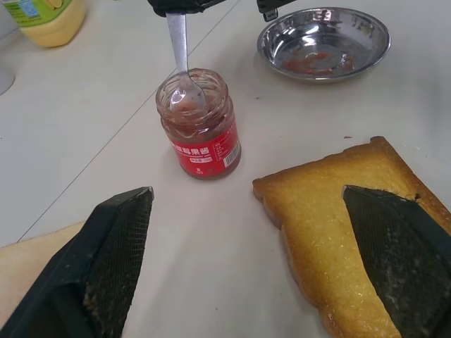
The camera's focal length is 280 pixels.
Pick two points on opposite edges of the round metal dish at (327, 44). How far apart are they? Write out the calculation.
Real size ≈ 14.1 cm
Edges: (256, 44), (390, 44)
Apparent size = 390 − 256 = 134 px
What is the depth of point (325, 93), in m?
0.289
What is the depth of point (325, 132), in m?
0.260
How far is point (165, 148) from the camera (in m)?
0.282
